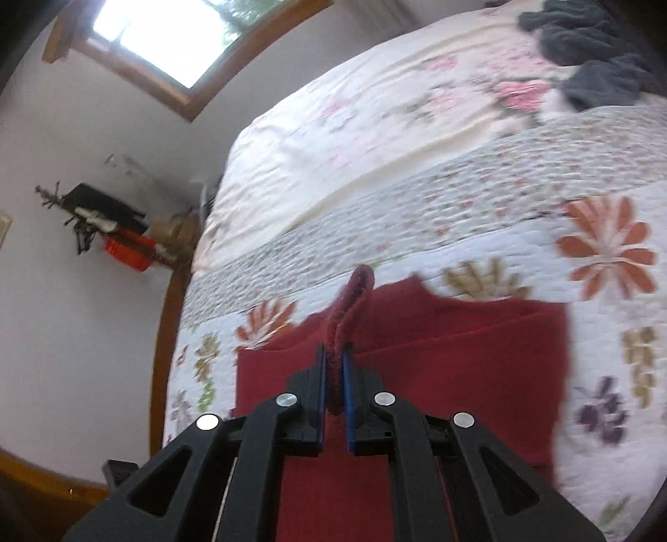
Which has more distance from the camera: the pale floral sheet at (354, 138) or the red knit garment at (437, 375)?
the pale floral sheet

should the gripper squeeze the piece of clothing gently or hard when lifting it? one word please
gently

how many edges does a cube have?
a cube has 12 edges.

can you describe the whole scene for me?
it's a bedroom seen from above a bed covered in floral-patterned bedding, with a dark red garment held by a two-fingered black gripper. some dark grey fabric is bunched up at the top right. there's a wood-framed window at the top and a pale wall on the left with some dark and red items near it.

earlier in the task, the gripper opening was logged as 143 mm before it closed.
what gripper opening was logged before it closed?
the logged opening was 143 mm.

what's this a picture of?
a black gripper is pinching a fold of a dark red garment that's lying on a bed with floral bedding.

